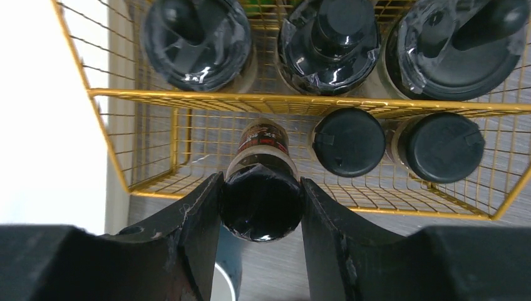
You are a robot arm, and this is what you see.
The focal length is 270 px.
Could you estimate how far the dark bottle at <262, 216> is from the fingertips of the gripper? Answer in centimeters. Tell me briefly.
It's 2.8 cm.
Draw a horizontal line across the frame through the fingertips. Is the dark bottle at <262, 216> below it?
Yes.
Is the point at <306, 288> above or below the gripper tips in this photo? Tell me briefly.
The point at <306, 288> appears below the gripper tips in the photo.
